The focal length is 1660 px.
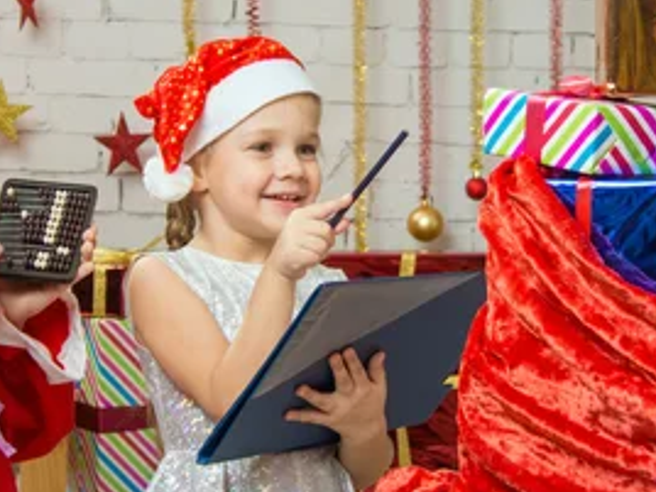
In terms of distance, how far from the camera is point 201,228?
220 centimetres

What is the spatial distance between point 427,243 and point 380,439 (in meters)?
1.46

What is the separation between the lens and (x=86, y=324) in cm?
282

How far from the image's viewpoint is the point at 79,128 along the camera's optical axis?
341 cm

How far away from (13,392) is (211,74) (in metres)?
0.50

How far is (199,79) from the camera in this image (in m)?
2.17

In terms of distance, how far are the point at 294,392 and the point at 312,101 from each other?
0.44 meters

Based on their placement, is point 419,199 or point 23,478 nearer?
point 23,478

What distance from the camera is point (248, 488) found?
2056 millimetres

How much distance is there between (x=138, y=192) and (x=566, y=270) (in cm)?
205

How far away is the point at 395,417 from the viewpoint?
208 cm

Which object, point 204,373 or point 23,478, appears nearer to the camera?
point 204,373

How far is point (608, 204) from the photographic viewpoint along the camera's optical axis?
1517 mm

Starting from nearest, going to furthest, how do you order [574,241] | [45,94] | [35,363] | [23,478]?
[574,241]
[35,363]
[23,478]
[45,94]

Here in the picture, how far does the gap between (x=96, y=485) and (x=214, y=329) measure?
928 millimetres

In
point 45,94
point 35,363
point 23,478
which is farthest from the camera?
point 45,94

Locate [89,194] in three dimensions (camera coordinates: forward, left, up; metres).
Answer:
(1.87, 0.27, 0.06)

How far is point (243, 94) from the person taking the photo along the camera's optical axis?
2149 mm

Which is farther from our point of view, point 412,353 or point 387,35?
point 387,35

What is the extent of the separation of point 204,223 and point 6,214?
0.38 m

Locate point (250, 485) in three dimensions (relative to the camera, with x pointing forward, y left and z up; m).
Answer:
(2.06, 0.09, -0.30)

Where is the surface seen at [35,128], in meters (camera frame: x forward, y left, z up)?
(3.41, 0.60, 0.24)

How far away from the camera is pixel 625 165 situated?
5.06 ft
